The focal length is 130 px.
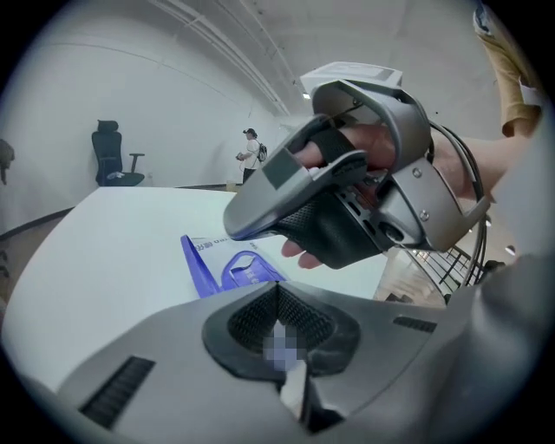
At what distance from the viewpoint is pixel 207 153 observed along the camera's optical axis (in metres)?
2.41

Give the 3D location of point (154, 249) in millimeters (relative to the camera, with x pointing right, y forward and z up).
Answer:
(-193, 163, -48)

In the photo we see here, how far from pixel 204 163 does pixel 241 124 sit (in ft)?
4.61

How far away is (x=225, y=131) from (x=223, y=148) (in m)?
0.40

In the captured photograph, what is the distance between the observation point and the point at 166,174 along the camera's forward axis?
1.82m

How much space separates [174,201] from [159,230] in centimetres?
15.8

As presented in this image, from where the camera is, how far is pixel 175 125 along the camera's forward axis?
5.066 feet

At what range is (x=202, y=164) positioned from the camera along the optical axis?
2.44 metres

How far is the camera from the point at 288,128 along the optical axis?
382.1 cm

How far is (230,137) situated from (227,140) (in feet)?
0.33

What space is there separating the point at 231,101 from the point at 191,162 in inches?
63.07

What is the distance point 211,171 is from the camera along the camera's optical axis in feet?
8.96

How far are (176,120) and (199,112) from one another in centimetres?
49.4

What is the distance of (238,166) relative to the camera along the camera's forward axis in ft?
11.47

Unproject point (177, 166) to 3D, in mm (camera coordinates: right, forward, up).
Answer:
(-1780, 1960, 959)

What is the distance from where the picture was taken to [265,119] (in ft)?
11.35

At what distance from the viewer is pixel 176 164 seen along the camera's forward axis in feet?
6.30

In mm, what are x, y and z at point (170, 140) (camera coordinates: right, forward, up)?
(-1720, 1603, 1309)
